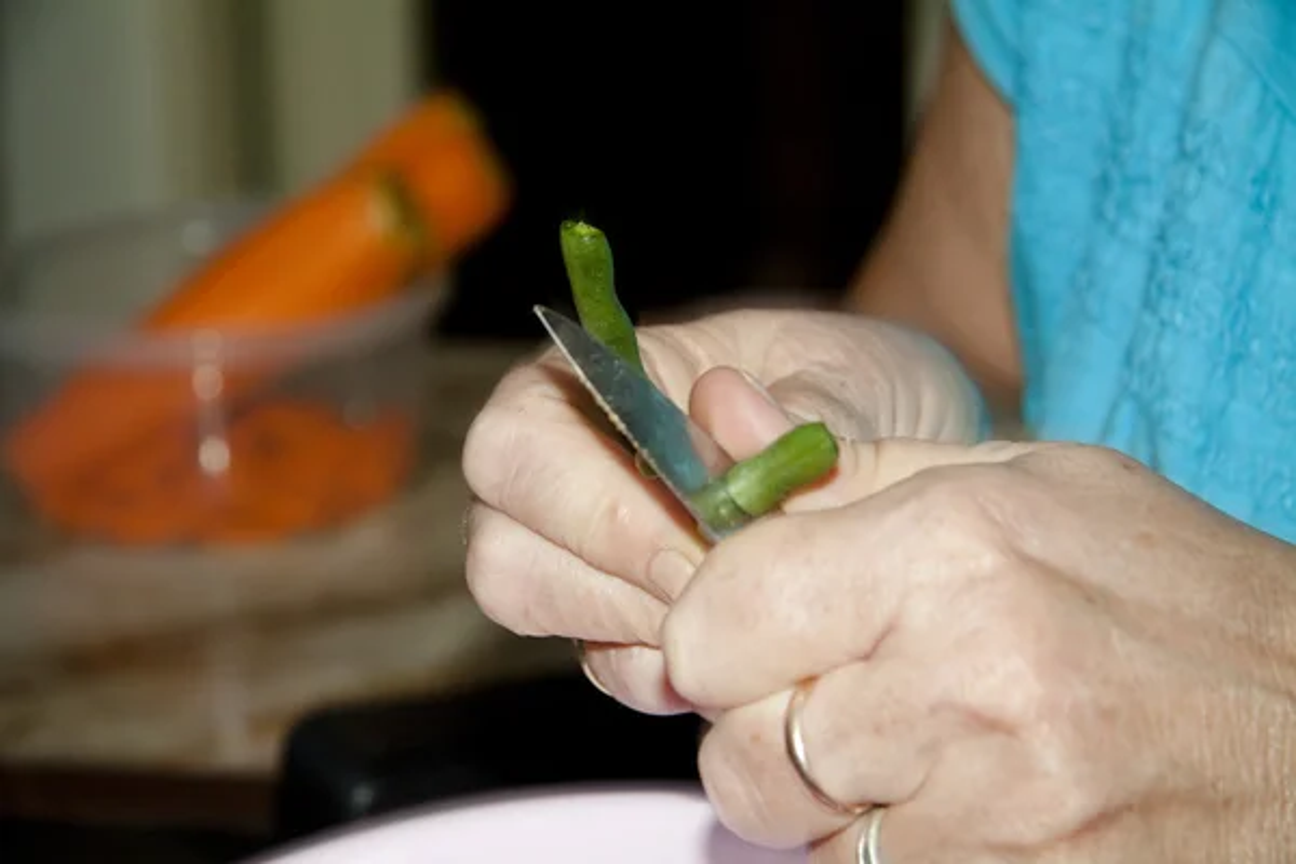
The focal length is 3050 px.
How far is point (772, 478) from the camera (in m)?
0.488
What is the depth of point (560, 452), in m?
0.546
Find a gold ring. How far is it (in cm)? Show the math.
Position in the image: (804, 761)
Edge pixels: (789, 700), (843, 815)
Size in the image = sqrt((843 - 789)^2 + (815 - 700)^2) = 127 px
Actual size: about 2.0 cm
Distance = focal length * actual size / size in the image = 3050 * 2.0 / 127 = 48.0 cm
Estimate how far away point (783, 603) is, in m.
0.482
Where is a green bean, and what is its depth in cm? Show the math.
Position in the image: (623, 340)
Edge pixels: (560, 230), (783, 500)
Size in the image = sqrt((783 - 560)^2 + (500 - 230)^2) = 350 px
Actual size: about 5.7 cm
Distance = focal length * actual size / size in the image = 3050 * 5.7 / 350 = 49.7 cm
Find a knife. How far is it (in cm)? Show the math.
Position in the image: (687, 441)
Edge pixels: (536, 314), (785, 497)
Size in the image = sqrt((785 - 536)^2 + (497 - 314)^2) = 309 px
Actual size: about 5.0 cm
Distance = focal length * actual size / size in the image = 3050 * 5.0 / 309 = 49.4 cm
